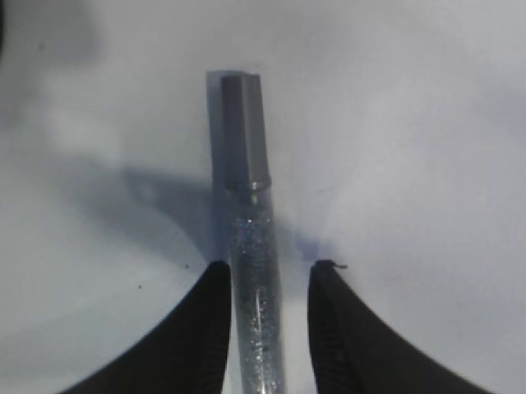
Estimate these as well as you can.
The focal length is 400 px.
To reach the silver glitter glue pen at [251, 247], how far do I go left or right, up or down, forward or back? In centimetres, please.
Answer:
You'd move 1 centimeter to the left, 1 centimeter up and 1 centimeter forward.
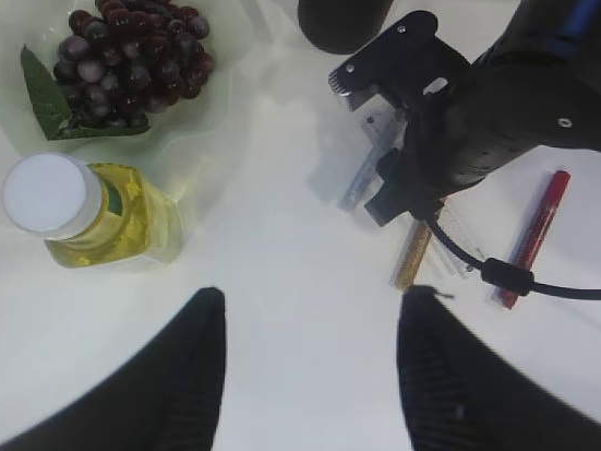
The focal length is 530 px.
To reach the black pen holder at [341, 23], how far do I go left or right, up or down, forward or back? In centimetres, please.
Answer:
You'd move 3 centimeters to the right, 4 centimeters up and 35 centimeters forward.
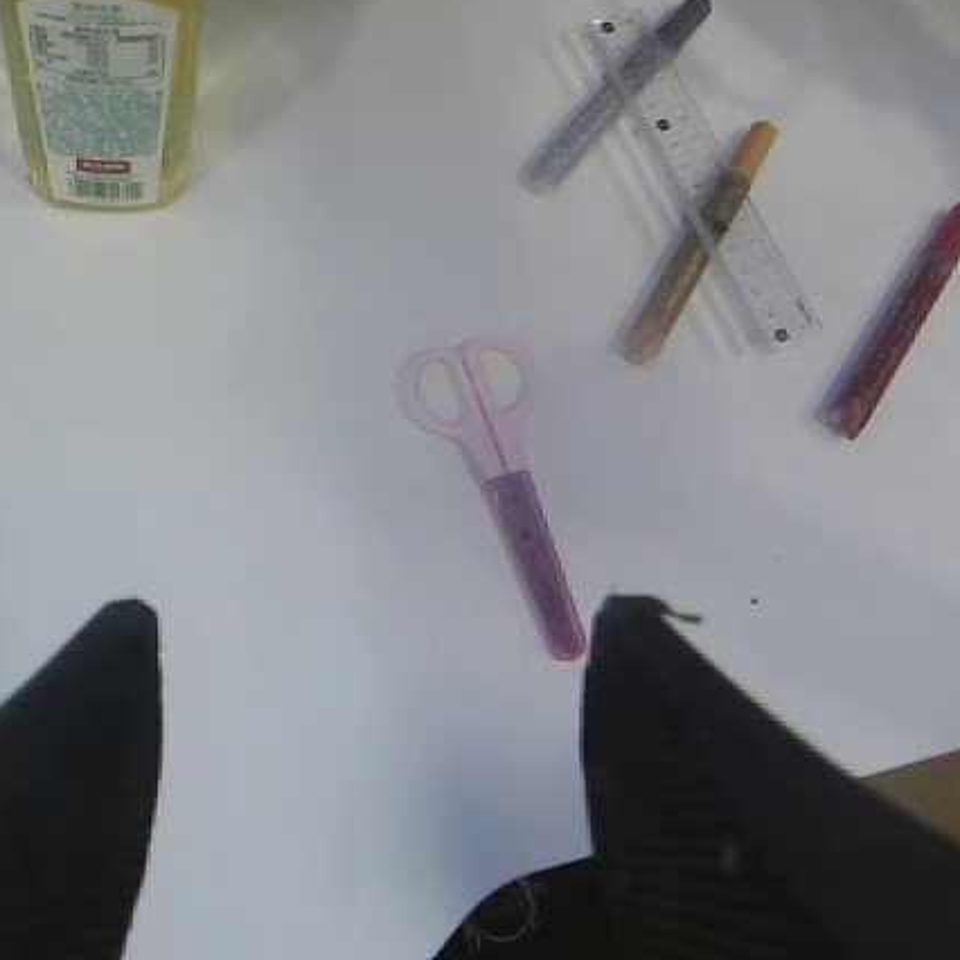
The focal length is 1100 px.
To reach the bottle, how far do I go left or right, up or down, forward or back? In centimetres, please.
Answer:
You'd move 8 centimeters to the left, 5 centimeters up and 24 centimeters forward.
